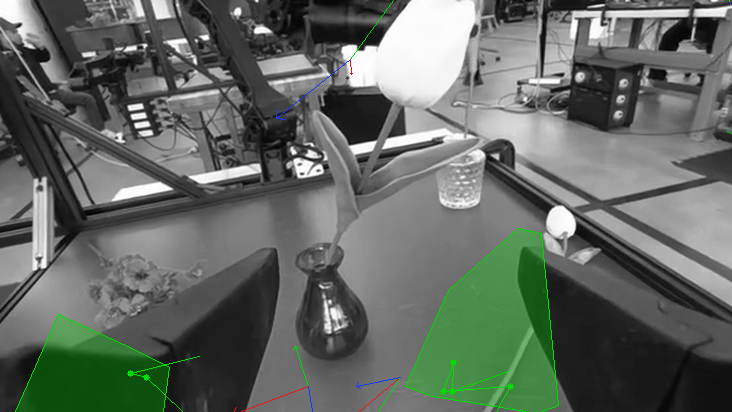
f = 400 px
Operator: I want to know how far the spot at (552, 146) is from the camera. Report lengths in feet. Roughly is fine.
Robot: 10 ft
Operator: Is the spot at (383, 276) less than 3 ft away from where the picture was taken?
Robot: yes
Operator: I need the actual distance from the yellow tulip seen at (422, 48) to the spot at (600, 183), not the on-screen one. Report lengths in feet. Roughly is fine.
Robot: 9 ft
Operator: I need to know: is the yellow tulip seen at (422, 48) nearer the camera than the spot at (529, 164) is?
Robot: yes
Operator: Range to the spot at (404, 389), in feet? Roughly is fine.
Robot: 1 ft
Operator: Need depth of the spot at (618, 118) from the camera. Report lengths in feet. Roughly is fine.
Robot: 11 ft
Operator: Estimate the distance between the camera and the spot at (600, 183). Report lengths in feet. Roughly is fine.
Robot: 8 ft
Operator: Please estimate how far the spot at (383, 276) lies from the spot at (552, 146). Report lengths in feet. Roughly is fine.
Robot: 10 ft
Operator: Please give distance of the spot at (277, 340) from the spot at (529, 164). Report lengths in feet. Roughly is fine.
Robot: 9 ft
